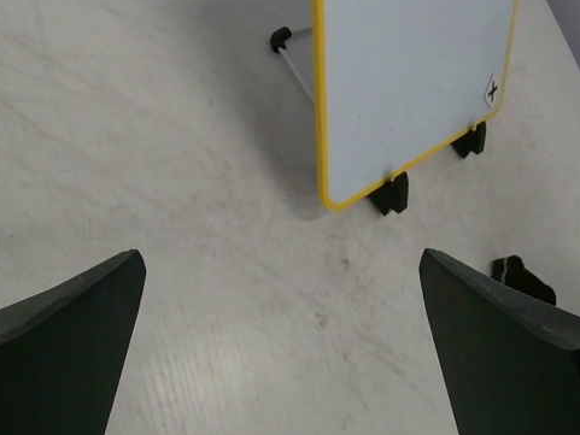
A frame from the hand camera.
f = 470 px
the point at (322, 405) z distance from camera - 295 millimeters
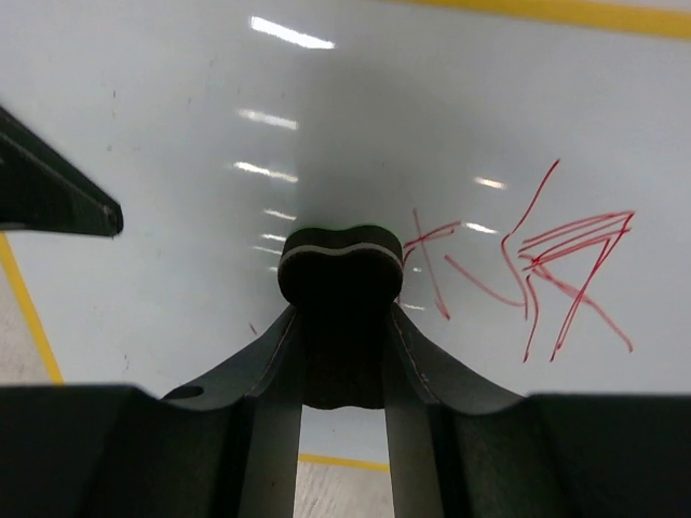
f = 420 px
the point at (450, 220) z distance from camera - 140 millimeters
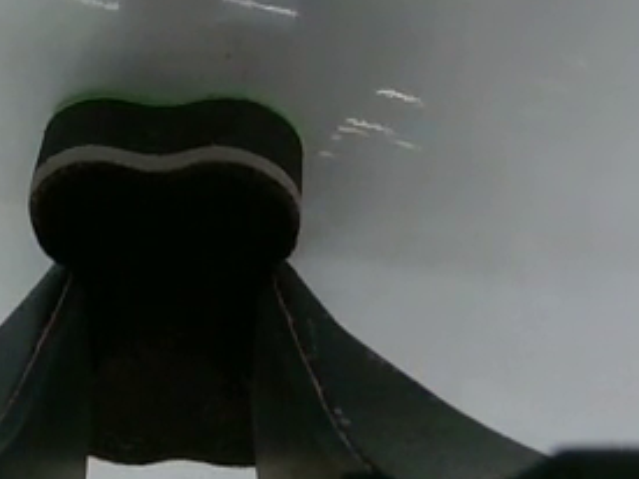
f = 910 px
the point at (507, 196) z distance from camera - 149 millimeters
